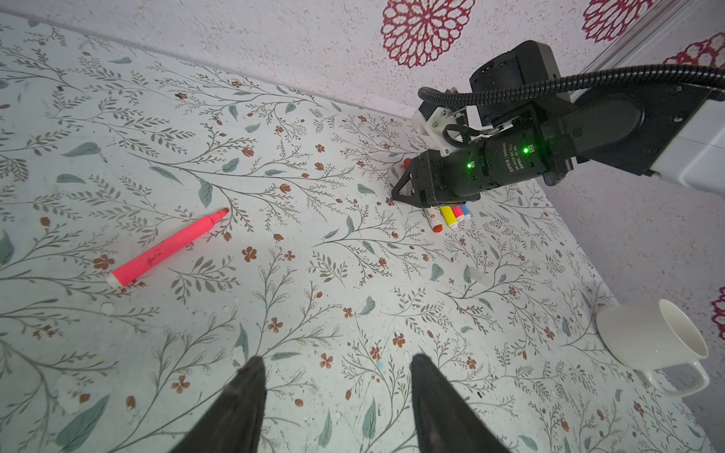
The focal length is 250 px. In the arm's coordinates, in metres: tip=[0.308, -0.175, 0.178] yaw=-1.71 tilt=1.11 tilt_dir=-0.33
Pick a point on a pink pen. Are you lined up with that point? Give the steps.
Pink pen: at (142, 263)
Spot straight below the gripper: (269, 396)
Offset right in the picture: about -0.132 m
Offset up in the picture: about 0.096 m
Picture right, in the arm's axes = (cos(yaw), sin(yaw)) = (cos(-1.71), sin(-1.71)) = (-0.139, -0.990)
Picture up, in the arm's axes = (-sin(yaw), cos(yaw)) = (0.990, -0.139)
Move = offset right * picture right + offset up * picture up = -0.132 * (-0.139, -0.990) + 0.096 * (0.990, -0.139) = (0.113, 0.117) m
Target = tip + move = (0.308, -0.175) + (0.113, 0.117) = (0.421, -0.058) m
Length of the move = sqrt(0.113^2 + 0.117^2) = 0.163 m
Lined up (within 0.02 m)? 0.163 >= 0.02, so no
